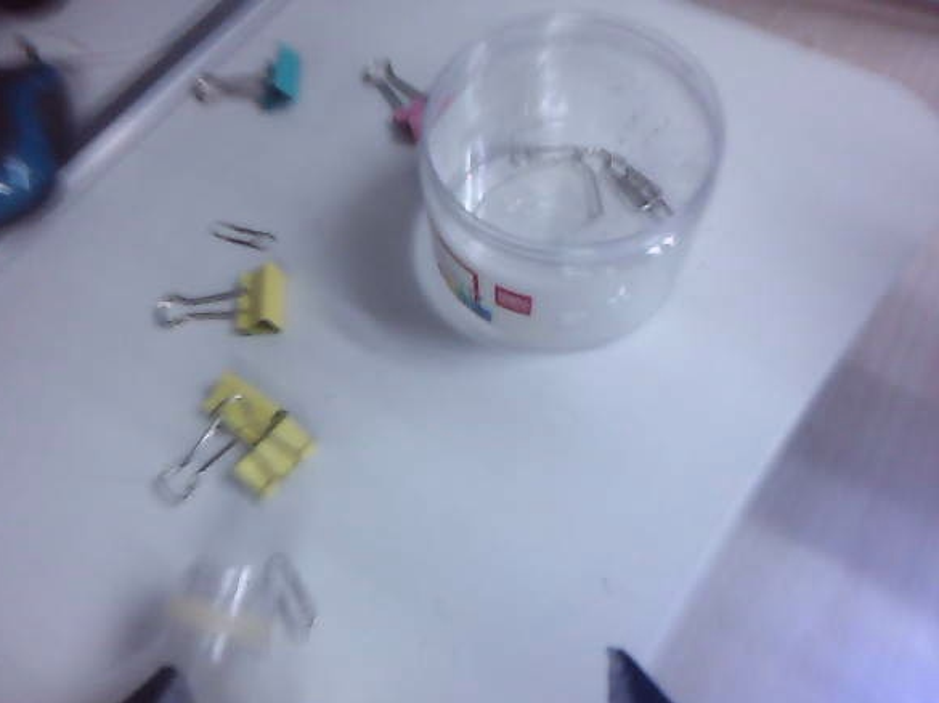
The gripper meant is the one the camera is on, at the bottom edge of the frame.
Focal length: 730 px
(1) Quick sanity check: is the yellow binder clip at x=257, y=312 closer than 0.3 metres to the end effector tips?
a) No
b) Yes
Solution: b)
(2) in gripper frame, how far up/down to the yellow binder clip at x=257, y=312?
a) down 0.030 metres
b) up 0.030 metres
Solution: a)
